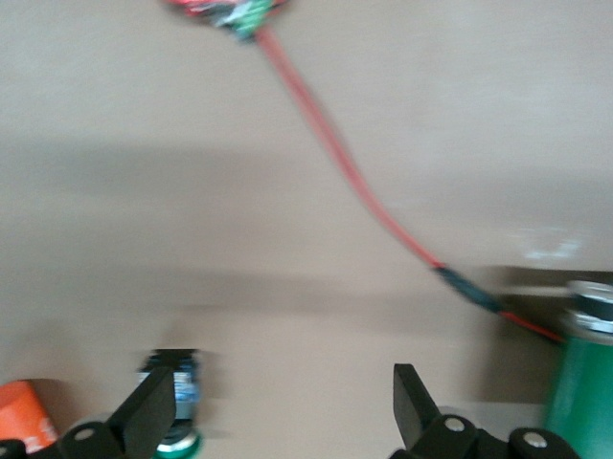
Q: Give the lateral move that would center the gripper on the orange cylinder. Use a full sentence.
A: For the fingers to line up with the orange cylinder, the hand should shift 7.4 inches to the left.
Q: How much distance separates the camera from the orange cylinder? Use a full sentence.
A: The orange cylinder sits 10.2 inches from the camera.
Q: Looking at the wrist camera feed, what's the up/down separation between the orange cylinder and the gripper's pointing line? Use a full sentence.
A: In the wrist camera image, the vertical offset of the orange cylinder from the gripper's pointing line is 3.0 inches down.
